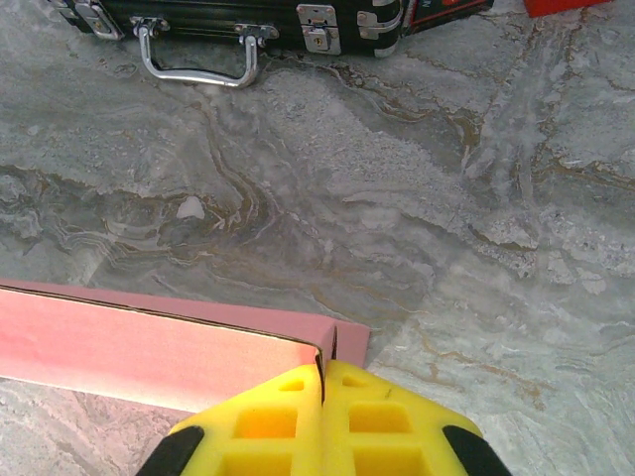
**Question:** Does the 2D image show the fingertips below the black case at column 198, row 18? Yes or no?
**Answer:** yes

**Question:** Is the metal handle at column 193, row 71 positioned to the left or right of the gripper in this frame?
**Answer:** left

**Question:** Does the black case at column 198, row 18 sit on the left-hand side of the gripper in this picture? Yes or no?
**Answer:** yes

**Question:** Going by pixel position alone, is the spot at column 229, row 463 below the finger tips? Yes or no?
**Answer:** yes

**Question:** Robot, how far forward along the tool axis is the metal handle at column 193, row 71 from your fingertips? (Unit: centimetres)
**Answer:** 26.6cm

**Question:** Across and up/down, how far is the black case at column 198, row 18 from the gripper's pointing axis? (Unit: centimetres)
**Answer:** 9.2cm left / 9.9cm up

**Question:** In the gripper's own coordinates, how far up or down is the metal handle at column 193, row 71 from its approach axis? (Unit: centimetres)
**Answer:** 6.1cm up

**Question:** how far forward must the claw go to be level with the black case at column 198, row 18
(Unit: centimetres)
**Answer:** 26.8cm

